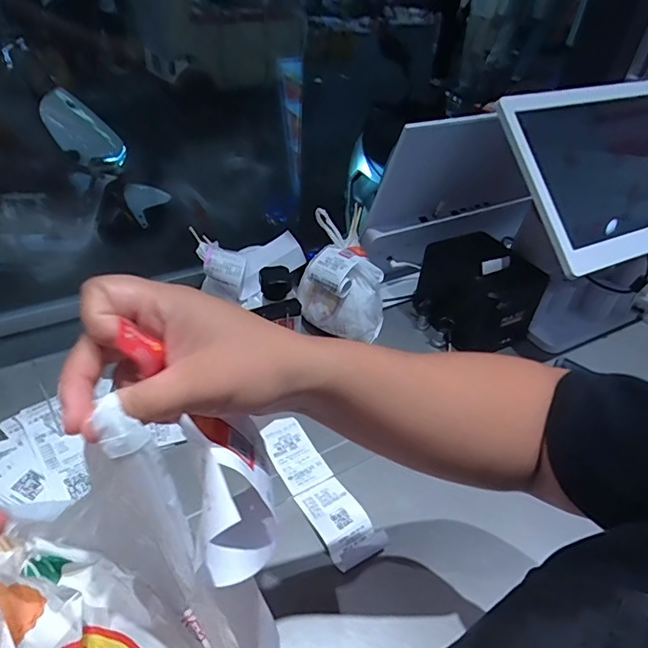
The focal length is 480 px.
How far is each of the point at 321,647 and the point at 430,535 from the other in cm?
16.1

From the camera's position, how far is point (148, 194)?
8.127ft

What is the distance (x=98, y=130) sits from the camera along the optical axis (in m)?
2.357

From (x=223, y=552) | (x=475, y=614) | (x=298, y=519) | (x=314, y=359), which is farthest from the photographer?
(x=298, y=519)

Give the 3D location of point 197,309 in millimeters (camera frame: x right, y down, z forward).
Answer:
(-60, -7, 227)

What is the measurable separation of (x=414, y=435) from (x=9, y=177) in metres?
2.497

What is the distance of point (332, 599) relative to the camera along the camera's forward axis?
1.516 ft

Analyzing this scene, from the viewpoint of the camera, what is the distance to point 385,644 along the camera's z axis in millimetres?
438

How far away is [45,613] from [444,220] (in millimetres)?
734

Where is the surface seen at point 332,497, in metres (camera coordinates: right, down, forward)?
(0.009, 0.195, 0.537)

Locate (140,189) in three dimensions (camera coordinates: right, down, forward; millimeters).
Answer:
(-934, -686, 2444)

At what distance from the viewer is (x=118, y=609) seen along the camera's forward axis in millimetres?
303

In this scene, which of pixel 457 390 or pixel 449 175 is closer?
pixel 457 390

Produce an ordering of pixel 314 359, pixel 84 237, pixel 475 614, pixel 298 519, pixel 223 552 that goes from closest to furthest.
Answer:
1. pixel 314 359
2. pixel 223 552
3. pixel 475 614
4. pixel 298 519
5. pixel 84 237

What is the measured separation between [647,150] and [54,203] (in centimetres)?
238.0

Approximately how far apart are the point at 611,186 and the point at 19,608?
1014 mm

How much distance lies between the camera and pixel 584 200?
92.5cm

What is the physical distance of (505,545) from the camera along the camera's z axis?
512mm

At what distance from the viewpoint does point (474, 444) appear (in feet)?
0.971

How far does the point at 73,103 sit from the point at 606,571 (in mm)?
2689

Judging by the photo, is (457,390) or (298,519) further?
(298,519)

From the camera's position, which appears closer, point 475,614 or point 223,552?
point 223,552

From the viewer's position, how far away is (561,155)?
2.511 feet
